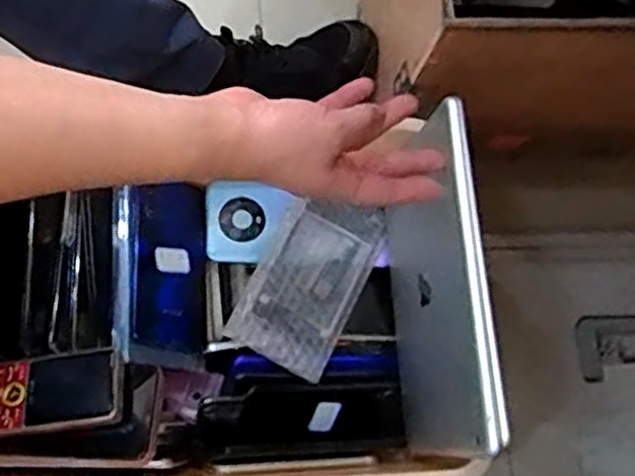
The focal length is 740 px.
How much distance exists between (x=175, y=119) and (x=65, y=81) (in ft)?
0.204

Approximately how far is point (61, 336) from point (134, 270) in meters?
0.078

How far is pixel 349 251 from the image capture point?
659 mm

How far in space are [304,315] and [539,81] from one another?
290 mm

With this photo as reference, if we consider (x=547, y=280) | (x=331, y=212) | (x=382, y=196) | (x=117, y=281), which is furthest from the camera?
(x=547, y=280)

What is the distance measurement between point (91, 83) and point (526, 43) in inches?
14.64

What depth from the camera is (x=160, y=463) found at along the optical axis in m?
0.572

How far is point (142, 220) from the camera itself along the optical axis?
0.608m

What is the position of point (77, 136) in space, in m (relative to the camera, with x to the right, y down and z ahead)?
(-0.117, -0.050, 0.350)

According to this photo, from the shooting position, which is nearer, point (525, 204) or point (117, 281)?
point (117, 281)

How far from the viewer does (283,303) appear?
625 millimetres

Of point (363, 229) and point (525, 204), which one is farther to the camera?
point (525, 204)

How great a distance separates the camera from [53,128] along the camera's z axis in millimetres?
341

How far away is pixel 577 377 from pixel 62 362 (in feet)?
1.592

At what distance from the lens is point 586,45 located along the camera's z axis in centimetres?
63.4

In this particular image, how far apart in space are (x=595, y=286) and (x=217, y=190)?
0.388 metres

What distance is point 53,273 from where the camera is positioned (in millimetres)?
585

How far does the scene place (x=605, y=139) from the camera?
83.2 centimetres

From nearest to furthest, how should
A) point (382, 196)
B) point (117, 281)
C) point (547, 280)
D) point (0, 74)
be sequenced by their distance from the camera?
point (0, 74)
point (382, 196)
point (117, 281)
point (547, 280)

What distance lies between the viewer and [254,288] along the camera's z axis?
622mm

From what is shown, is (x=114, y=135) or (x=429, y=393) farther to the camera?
(x=429, y=393)

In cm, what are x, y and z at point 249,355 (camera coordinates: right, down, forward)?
(-5.9, 9.9, 62.4)

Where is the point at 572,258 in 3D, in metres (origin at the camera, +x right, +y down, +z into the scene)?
(0.249, 0.020, 0.780)
